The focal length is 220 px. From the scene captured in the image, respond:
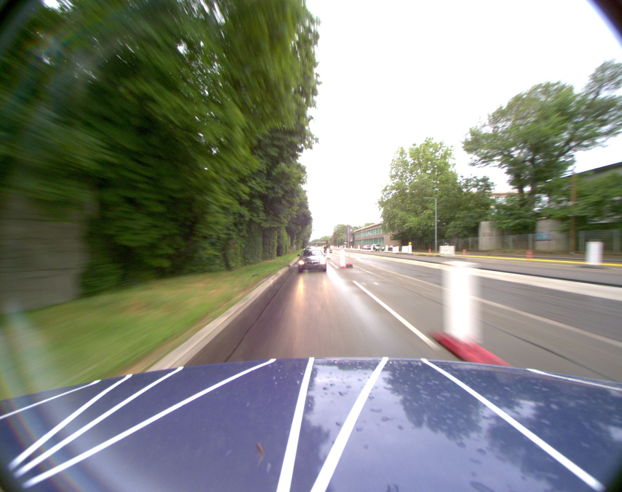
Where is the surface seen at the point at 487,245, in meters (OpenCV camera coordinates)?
(27.97, -0.45, 34.85)

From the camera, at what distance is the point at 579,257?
21351 millimetres

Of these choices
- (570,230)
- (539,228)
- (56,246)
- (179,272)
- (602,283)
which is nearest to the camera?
(56,246)

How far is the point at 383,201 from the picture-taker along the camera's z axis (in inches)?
2143

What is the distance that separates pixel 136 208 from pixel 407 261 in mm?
20282

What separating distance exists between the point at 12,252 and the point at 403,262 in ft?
73.3

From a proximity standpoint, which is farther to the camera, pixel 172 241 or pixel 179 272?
pixel 179 272

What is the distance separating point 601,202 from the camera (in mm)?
19836

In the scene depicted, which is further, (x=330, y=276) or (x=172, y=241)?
(x=330, y=276)

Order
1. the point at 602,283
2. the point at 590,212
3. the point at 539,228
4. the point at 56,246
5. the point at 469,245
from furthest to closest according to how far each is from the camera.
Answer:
the point at 469,245, the point at 539,228, the point at 590,212, the point at 602,283, the point at 56,246

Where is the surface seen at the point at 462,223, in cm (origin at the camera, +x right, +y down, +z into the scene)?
(2610, -435, 3804)

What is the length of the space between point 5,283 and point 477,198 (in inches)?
2013

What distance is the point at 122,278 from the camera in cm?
867

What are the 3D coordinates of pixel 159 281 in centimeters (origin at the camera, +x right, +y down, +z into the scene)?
(-771, 166, 1107)

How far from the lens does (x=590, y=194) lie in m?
21.6

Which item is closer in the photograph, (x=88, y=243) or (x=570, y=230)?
(x=88, y=243)

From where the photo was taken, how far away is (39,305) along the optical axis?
655cm

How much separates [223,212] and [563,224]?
3512cm

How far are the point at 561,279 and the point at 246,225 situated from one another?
17.7 meters

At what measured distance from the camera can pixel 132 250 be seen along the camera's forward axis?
7.23m

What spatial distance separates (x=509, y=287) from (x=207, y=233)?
11.5m

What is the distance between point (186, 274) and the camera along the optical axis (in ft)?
38.0

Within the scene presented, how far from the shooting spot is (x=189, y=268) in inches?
458
